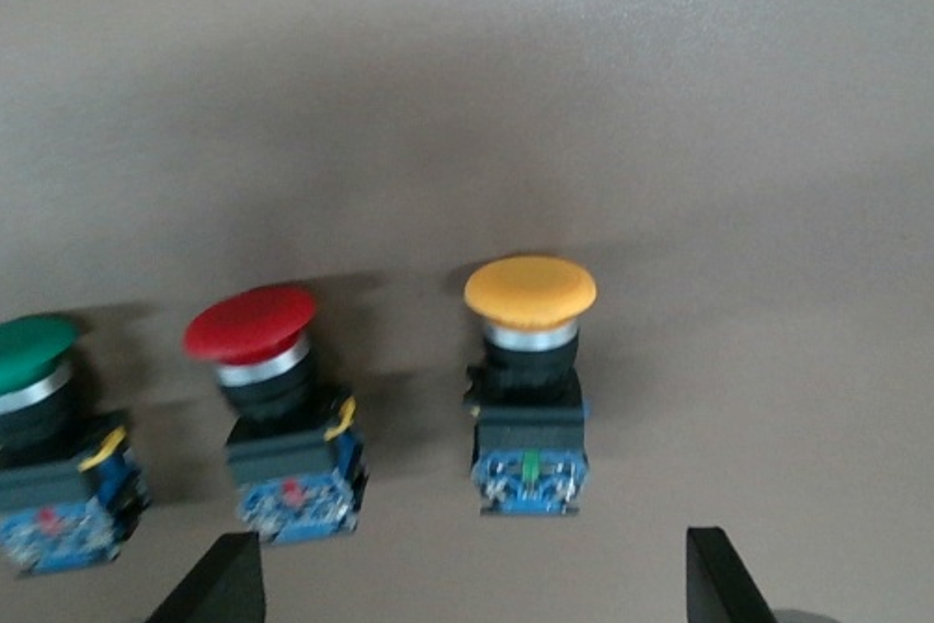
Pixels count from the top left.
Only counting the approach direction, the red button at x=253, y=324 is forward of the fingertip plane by 5.4 cm.
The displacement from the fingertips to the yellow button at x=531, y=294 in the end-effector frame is 1.4 cm to the right, 5.0 cm up and 5.3 cm forward.
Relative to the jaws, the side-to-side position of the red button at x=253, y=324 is 6.8 cm to the left.
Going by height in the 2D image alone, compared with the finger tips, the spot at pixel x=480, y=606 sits lower.
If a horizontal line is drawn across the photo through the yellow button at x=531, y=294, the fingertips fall below it.
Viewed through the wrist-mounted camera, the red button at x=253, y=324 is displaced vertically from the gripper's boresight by 4.1 cm up.
